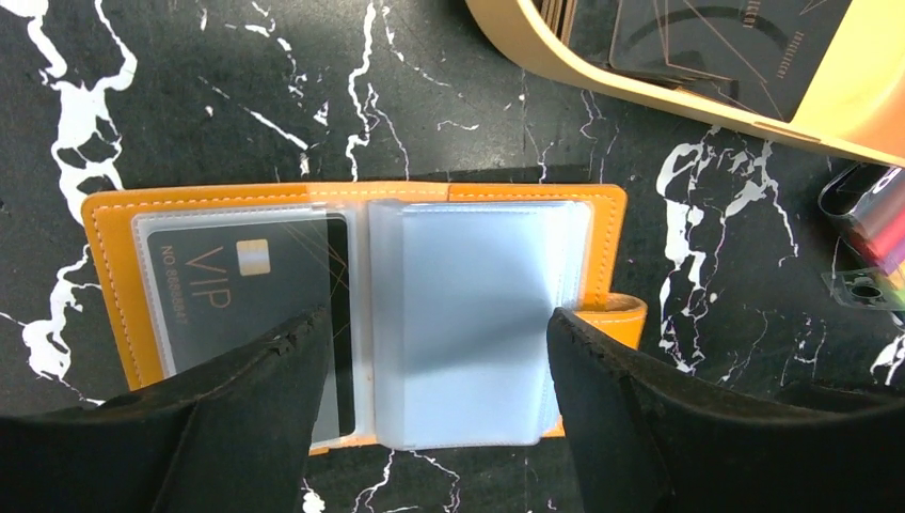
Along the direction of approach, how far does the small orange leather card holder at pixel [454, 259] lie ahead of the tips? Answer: 0.8 cm
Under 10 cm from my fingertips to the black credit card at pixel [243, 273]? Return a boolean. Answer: true
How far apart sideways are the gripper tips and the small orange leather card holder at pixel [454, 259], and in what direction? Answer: 0.5 cm right
